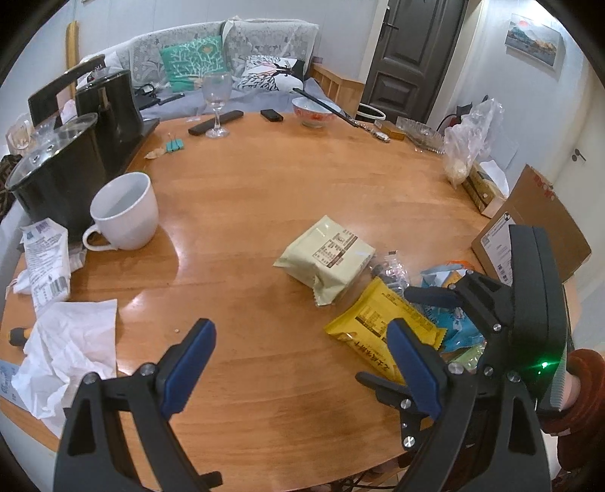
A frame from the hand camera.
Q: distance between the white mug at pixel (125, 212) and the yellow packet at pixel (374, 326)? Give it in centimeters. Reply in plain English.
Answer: 26.1 centimetres or so.
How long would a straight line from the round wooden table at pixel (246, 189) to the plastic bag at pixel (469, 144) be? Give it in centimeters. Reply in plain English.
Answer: My estimate is 47.0 centimetres.
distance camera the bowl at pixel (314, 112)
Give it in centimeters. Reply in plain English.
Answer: It's about 43.0 centimetres away.
